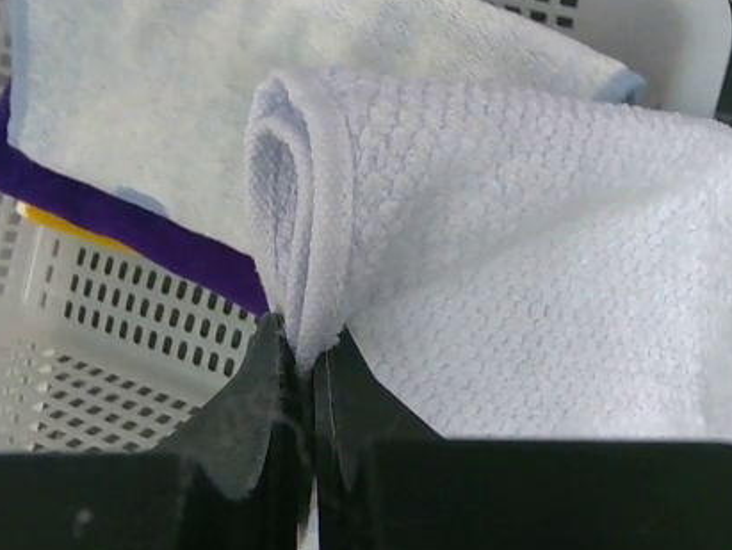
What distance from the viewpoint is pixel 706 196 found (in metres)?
0.175

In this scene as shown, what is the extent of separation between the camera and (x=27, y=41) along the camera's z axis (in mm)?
286

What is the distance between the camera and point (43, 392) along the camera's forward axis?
35.3 centimetres

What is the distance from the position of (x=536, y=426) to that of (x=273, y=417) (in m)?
0.100

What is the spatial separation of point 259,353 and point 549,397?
3.31 inches

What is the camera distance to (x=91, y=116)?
0.986ft

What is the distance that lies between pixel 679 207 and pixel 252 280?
183 mm

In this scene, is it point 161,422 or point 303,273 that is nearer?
point 303,273

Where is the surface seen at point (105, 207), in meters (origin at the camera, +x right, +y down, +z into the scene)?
(-0.123, -0.032, 0.324)

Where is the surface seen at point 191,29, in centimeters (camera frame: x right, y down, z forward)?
(-7.0, -9.9, 27.3)

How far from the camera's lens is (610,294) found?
0.573 ft

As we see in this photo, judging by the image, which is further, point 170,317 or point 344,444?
point 170,317

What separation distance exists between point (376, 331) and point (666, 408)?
0.081 metres

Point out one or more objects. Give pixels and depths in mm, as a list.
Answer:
- purple towel (93, 202): 325 mm
- folded white towel (536, 246): 167 mm
- pale blue-white towel (162, 32): 278 mm

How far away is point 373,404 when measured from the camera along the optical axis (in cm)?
9.6

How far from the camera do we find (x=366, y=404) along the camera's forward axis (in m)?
0.096

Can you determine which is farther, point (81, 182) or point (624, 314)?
point (81, 182)

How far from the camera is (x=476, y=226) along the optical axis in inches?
6.23
